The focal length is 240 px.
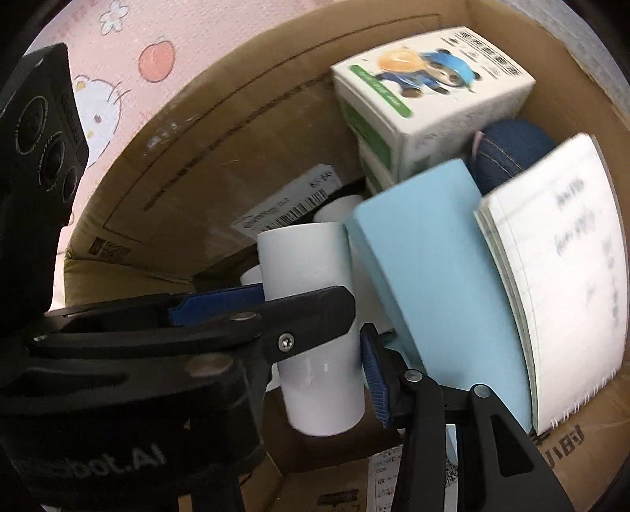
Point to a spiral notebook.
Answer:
(559, 255)

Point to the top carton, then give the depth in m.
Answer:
[434,99], 0.069 m

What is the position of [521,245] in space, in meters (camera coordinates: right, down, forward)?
(0.076, -0.007, 0.065)

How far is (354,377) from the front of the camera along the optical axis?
0.106 meters

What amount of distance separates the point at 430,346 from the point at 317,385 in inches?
2.06

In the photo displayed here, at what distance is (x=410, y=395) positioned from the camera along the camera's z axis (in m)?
0.068

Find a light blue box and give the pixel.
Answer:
(434, 276)

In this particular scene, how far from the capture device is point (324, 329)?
0.086 m

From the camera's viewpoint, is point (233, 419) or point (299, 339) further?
point (299, 339)

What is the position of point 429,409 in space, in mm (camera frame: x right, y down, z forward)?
(34, 43, 56)

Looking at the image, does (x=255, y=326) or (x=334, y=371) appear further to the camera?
(x=334, y=371)

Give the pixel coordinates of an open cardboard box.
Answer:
(235, 138)

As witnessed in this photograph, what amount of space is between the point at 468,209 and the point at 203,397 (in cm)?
11.0

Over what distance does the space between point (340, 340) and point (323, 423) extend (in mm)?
46

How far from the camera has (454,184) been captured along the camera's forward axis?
0.282ft

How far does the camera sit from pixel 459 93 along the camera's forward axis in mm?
66

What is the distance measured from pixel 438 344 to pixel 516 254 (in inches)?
1.84

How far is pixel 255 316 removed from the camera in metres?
0.067

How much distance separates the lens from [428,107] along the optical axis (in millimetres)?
69

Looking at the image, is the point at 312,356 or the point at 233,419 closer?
the point at 233,419

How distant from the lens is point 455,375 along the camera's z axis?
0.081 m
